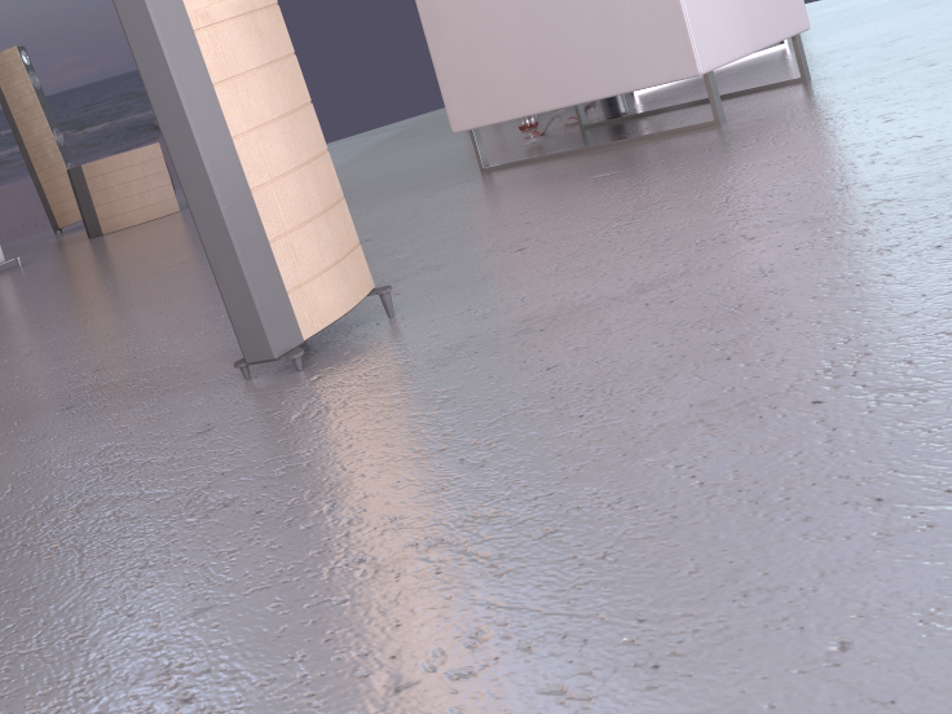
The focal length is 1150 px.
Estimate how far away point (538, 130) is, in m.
5.091
